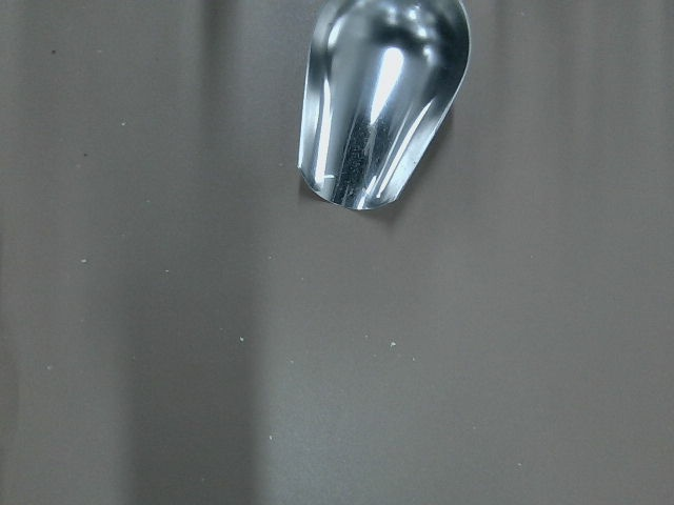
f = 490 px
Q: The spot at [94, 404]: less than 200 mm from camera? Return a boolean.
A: false
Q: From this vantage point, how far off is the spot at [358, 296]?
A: 335 mm.
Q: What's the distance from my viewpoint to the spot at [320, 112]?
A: Estimated at 310 mm.
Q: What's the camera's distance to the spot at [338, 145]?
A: Roughly 315 mm from the viewpoint.
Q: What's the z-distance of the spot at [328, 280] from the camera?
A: I'd estimate 334 mm.
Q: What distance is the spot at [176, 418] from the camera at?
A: Around 329 mm.
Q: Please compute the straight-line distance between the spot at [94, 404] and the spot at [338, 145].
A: Close to 238 mm.
